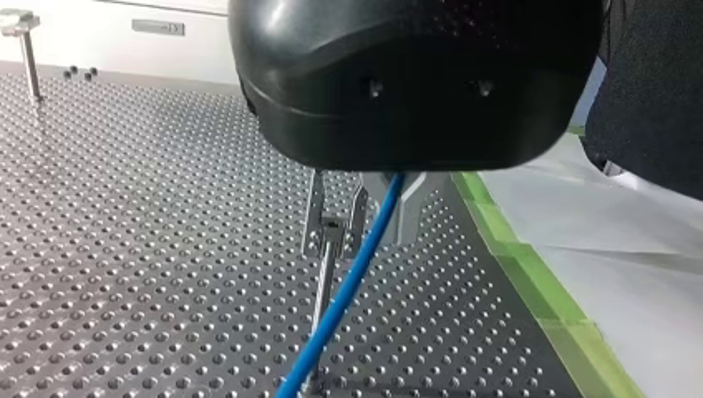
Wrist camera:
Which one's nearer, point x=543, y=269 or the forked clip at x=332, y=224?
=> The forked clip at x=332, y=224
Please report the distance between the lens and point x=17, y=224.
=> 17.1 inches
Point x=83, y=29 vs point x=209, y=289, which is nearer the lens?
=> Point x=209, y=289
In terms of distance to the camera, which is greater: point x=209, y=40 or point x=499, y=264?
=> Point x=209, y=40
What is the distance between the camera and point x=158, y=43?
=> 48.3 inches
